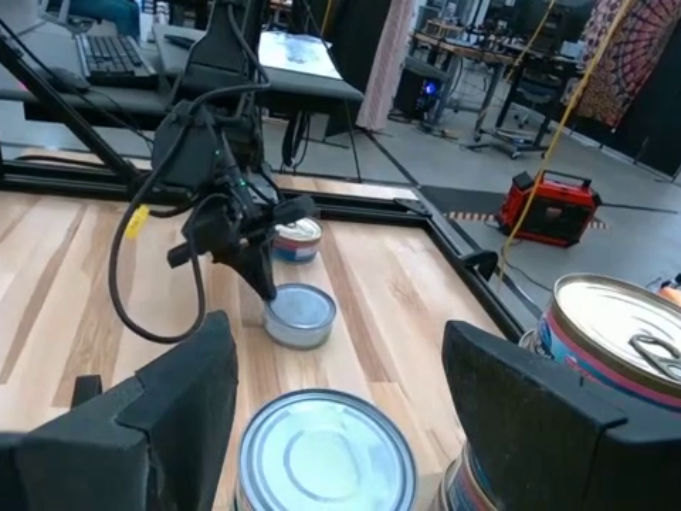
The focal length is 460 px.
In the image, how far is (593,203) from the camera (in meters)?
3.03

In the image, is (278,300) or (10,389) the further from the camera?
(278,300)

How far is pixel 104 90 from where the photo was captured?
0.93 meters

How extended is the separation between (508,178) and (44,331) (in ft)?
13.95

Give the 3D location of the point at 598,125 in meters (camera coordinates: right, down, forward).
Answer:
(3.145, -1.598, 5.898)

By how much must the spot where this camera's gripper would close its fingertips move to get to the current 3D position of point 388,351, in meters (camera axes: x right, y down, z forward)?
(0.054, 0.095, 0.447)

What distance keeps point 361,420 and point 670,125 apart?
20.829 feet

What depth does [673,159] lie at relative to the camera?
530.3cm

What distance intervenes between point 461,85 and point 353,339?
5667 mm

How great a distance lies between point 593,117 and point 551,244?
3.60 m

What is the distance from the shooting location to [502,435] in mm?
87

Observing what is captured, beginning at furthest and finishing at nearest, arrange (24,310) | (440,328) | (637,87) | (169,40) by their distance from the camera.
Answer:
(637,87) > (169,40) > (440,328) > (24,310)

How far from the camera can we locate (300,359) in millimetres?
506

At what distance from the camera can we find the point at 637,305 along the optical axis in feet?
0.82

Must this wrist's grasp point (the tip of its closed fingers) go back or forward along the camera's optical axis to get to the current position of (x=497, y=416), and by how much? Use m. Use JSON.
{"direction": "back", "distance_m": 0.021}

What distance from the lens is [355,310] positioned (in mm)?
610

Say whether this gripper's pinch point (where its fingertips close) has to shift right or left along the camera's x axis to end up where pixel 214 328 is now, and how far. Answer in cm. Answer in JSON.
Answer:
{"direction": "left", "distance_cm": 2.9}

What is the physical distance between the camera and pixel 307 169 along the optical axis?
129.70 inches

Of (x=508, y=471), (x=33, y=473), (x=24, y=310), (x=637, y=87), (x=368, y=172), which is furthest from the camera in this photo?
(x=637, y=87)

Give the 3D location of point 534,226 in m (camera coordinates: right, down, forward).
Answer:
(1.258, -0.191, 3.119)

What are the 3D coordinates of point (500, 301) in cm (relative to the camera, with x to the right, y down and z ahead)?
(22.9, 6.7, 68.6)

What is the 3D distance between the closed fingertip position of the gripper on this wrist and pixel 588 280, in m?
0.20

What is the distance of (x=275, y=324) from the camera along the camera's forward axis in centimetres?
52.0

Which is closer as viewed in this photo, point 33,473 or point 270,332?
point 33,473

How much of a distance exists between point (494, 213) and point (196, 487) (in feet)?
11.60

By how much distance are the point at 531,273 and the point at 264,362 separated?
256.1cm

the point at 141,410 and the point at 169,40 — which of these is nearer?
the point at 141,410
